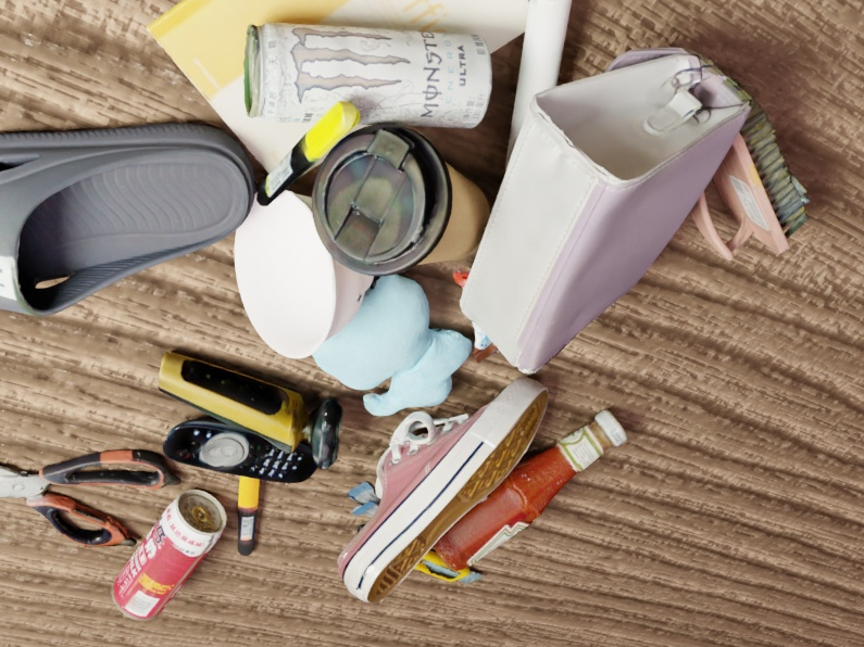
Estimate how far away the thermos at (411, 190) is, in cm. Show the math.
Edge pixels: (311, 203), (488, 203)
Real size across the view ≈ 11.6 cm
Apparent size = 488 − 311 = 177 px
Focal length ≈ 1000 px
Depth = focal length × real size ÷ apparent size = 1000 × 11.6 ÷ 177 = 65.5 cm
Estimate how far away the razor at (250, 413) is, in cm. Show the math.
Edge pixels: (163, 356), (338, 441)
Real size across the view ≈ 15.6 cm
Apparent size = √((338 − 163)² + (441 − 356)²) = 195 px
Depth = focal length × real size ÷ apparent size = 1000 × 15.6 ÷ 195 = 80.0 cm
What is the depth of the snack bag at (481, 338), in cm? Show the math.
Edge pixels: (455, 270), (487, 358)
Real size across the view ≈ 7.5 cm
Apparent size = √((487 − 455)² + (358 − 270)²) = 94 px
Depth = focal length × real size ÷ apparent size = 1000 × 7.5 ÷ 94 = 79.8 cm
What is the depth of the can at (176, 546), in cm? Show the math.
Edge pixels: (214, 496), (123, 613)
Real size across the view ≈ 13.5 cm
Apparent size = √((214 − 123)² + (613 − 496)²) = 148 px
Depth = focal length × real size ÷ apparent size = 1000 × 13.5 ÷ 148 = 91.2 cm
